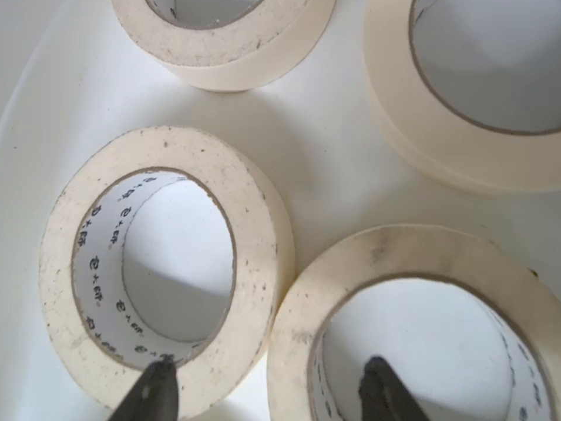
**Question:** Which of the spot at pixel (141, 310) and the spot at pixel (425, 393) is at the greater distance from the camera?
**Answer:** spot at pixel (141, 310)

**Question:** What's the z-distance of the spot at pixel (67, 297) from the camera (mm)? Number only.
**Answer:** 184

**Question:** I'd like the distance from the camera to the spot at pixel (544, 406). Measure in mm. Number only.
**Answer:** 146

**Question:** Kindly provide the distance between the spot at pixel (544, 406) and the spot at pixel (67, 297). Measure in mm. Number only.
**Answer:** 192

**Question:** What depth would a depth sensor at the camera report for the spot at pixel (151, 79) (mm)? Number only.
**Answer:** 218

